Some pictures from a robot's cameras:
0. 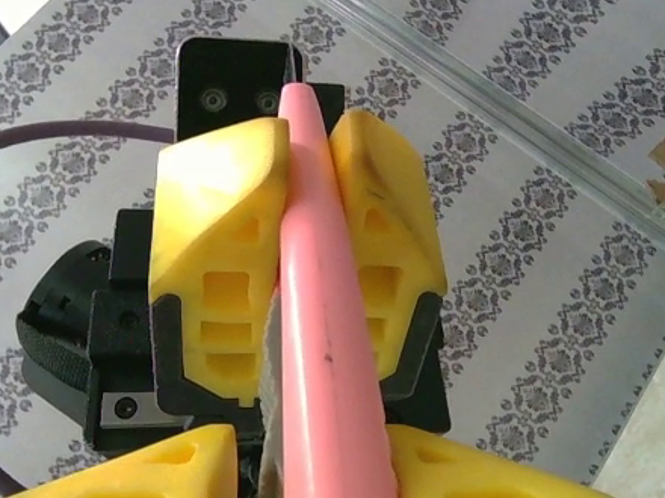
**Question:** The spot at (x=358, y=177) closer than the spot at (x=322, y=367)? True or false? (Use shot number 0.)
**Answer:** false

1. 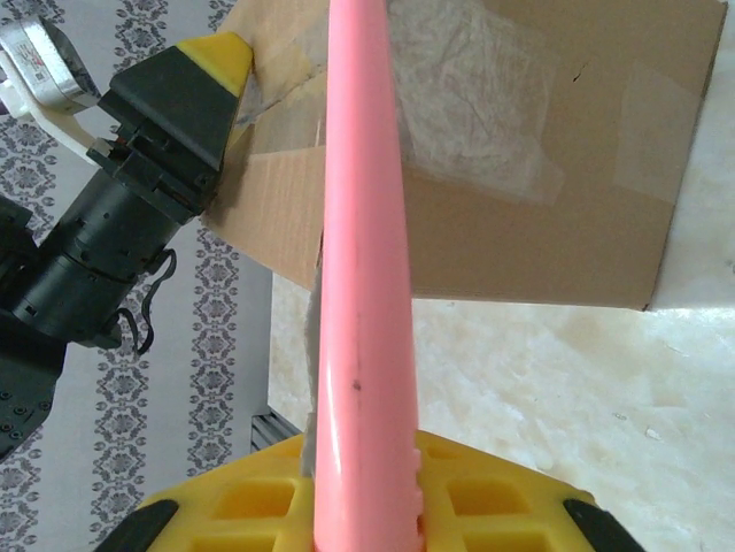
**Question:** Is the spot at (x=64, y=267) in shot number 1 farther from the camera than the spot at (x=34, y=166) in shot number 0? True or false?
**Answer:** false

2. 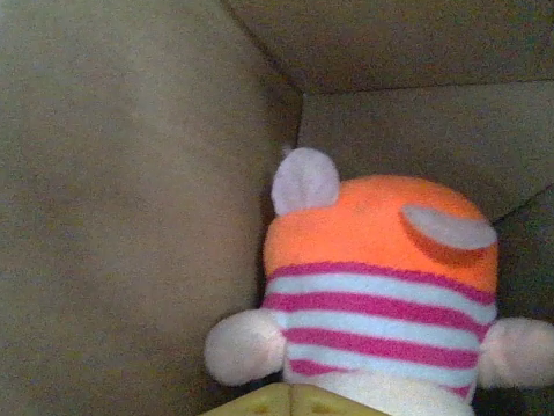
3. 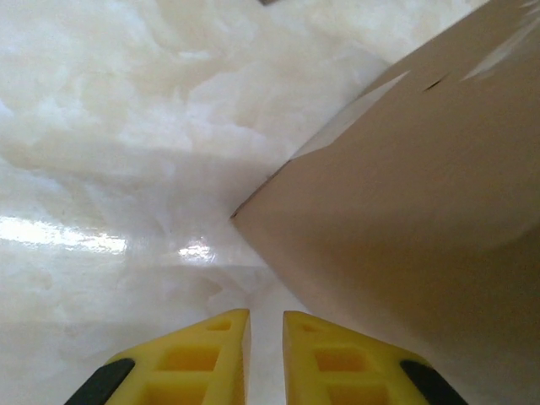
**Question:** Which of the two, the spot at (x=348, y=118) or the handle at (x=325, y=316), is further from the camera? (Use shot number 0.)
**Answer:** the spot at (x=348, y=118)

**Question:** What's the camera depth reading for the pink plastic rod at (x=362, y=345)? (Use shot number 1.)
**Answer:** roughly 58 millimetres

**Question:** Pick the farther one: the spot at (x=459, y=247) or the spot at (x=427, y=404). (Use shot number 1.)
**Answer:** the spot at (x=427, y=404)

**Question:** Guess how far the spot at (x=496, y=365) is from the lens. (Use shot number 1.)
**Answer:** roughly 290 millimetres

